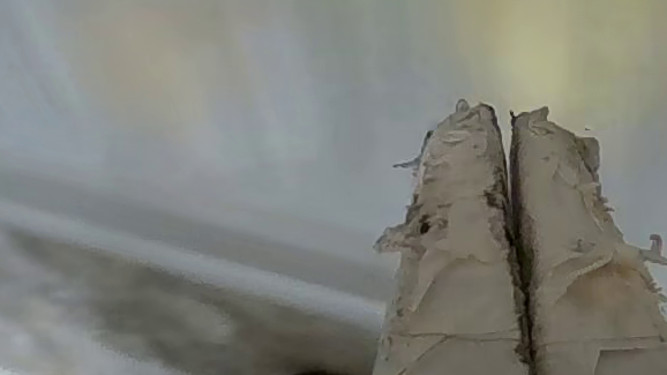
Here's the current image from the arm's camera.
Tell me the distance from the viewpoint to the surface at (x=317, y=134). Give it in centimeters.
Roughly 31.4 cm.
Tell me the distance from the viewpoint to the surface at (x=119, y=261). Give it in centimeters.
Roughly 48.9 cm.
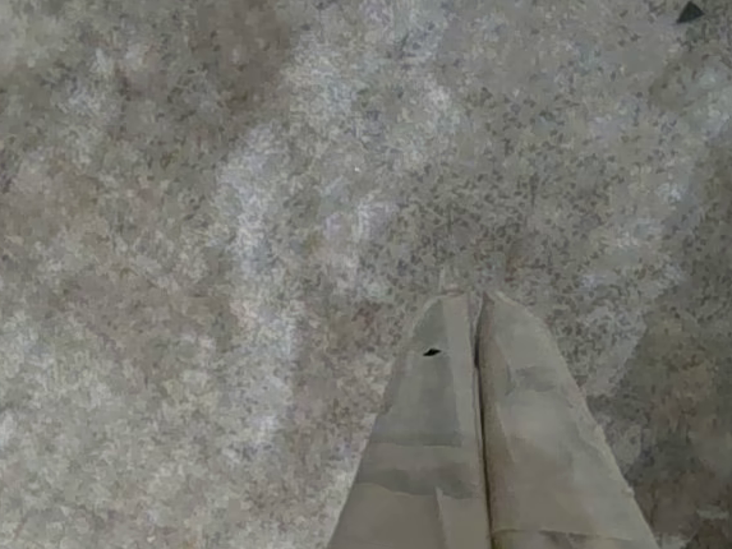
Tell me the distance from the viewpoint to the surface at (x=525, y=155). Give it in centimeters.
Roughly 47.1 cm.
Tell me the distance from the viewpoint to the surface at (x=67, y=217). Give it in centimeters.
Roughly 49.1 cm.
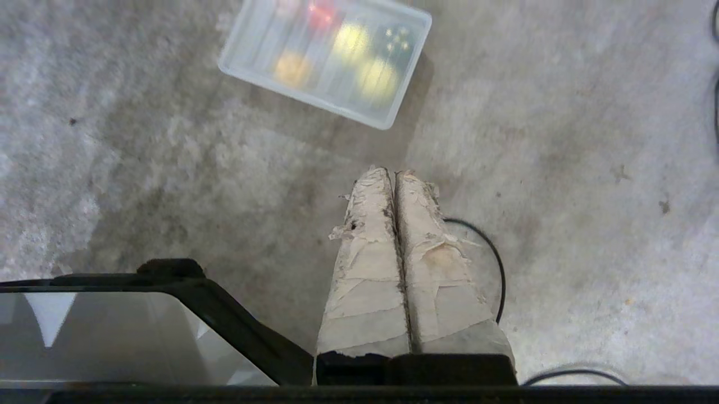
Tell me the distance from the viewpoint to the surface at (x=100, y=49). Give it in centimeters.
Roughly 62.3 cm.
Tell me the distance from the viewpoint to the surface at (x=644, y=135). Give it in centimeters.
Roughly 55.7 cm.
